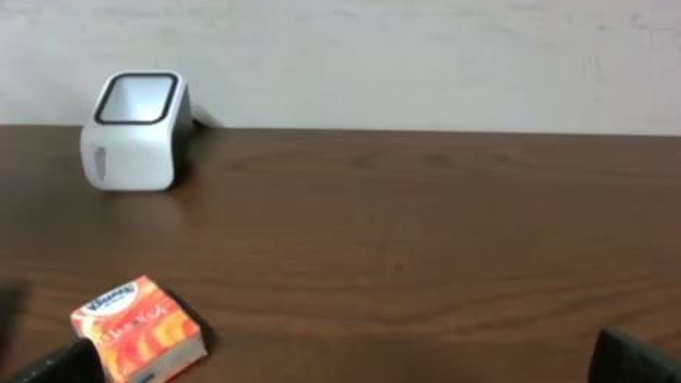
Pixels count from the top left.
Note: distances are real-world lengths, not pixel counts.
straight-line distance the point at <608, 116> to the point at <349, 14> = 33.8 cm
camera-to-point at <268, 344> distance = 30.9 cm
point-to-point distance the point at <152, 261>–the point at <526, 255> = 30.1 cm
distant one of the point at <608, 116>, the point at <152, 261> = the point at <608, 116>
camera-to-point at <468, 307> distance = 33.8 cm
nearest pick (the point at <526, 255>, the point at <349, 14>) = the point at <526, 255>
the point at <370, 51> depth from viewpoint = 56.3 cm
